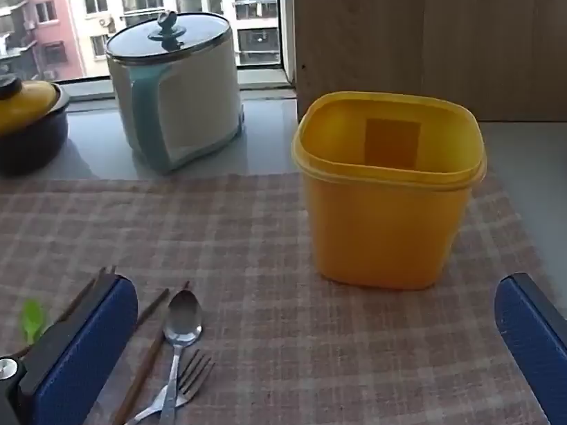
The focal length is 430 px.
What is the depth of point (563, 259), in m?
0.383
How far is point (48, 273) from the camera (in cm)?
37.2
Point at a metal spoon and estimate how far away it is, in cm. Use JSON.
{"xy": [185, 315], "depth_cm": 33.7}
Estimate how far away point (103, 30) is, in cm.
65.7
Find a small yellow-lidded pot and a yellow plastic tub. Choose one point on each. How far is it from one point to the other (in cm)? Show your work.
Small yellow-lidded pot: pixel (19, 125), depth ≈ 47.1 cm
Yellow plastic tub: pixel (365, 231), depth ≈ 32.2 cm
Difference in the image plane ≈ 44.8 cm
Depth difference = 47.1 - 32.2 = 14.9 cm
Straight-line distance = √(difference in the image plane² + depth difference²) = √(44.8² + 14.9²) = 47.2 cm
